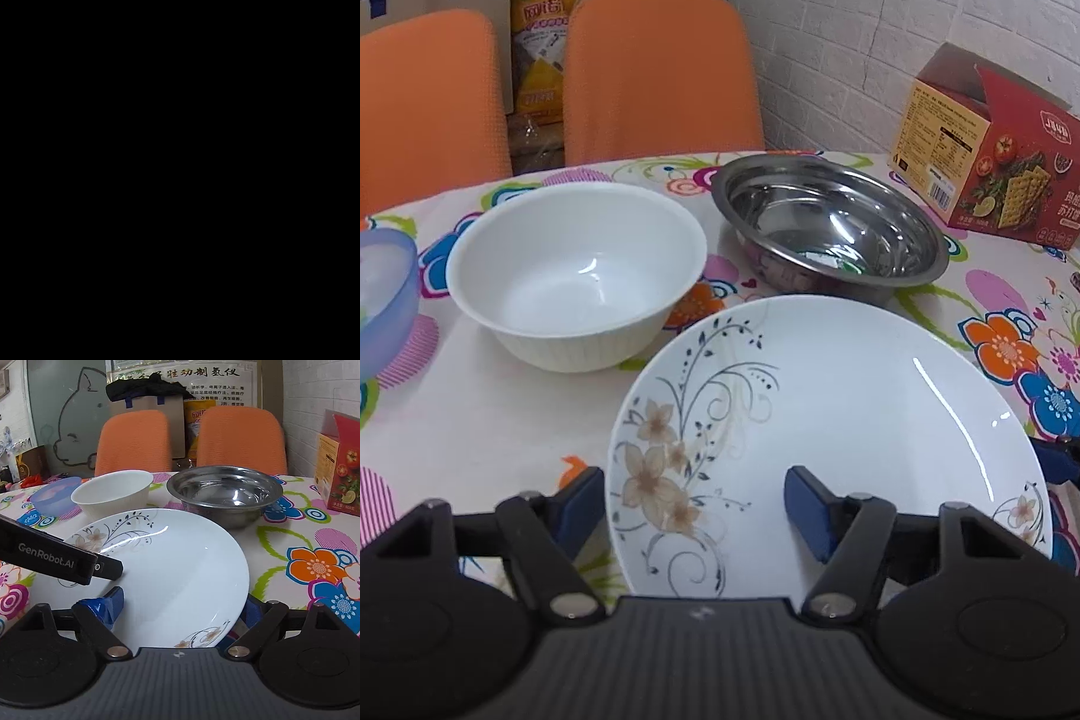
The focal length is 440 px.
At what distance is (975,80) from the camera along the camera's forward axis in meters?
0.33

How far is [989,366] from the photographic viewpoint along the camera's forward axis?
24.1cm

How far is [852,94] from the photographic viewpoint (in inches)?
27.67

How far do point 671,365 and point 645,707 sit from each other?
138 mm

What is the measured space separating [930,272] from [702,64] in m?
0.70

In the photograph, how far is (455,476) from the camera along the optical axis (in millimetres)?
152

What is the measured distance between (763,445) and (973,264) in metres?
0.27

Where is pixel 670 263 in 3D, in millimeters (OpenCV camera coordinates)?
(-23, -46, 206)

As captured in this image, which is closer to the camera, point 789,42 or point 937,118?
point 937,118

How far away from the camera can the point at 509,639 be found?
4.6 cm

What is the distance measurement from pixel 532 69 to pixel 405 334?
96.2 cm

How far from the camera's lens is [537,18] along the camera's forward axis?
0.74m

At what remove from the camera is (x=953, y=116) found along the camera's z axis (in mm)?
312

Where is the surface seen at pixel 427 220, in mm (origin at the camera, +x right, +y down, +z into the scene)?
(-214, -105, 261)

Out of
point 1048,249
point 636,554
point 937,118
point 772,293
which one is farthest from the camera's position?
point 1048,249

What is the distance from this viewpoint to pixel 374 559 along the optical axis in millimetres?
55

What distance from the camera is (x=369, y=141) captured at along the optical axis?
480 millimetres

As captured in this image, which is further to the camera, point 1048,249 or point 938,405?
point 1048,249

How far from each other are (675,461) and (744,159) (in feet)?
0.67

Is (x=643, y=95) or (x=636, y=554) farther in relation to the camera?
(x=643, y=95)

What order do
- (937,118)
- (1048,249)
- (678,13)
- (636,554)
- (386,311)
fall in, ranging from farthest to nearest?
(678,13)
(1048,249)
(937,118)
(386,311)
(636,554)

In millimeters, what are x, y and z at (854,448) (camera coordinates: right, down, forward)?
(60, 39, 189)

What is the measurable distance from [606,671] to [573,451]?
13.4cm
